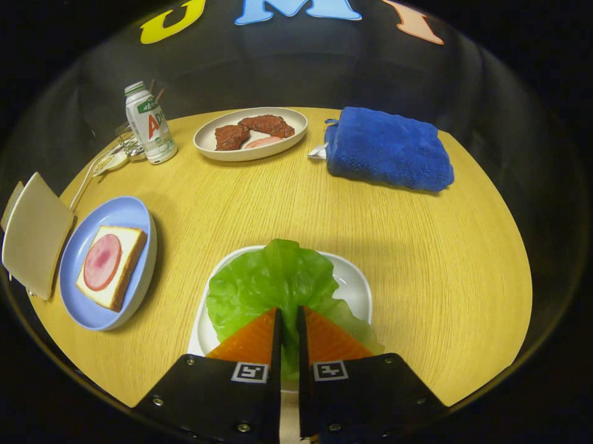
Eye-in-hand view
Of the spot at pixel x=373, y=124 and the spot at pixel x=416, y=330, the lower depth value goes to the spot at pixel x=416, y=330.
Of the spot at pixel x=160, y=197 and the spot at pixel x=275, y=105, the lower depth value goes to the spot at pixel x=160, y=197.
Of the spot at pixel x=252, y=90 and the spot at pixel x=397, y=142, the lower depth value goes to the spot at pixel x=397, y=142.
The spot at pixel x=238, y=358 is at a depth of 70 millimetres.
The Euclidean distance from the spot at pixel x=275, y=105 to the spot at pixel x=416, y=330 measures 673 millimetres.
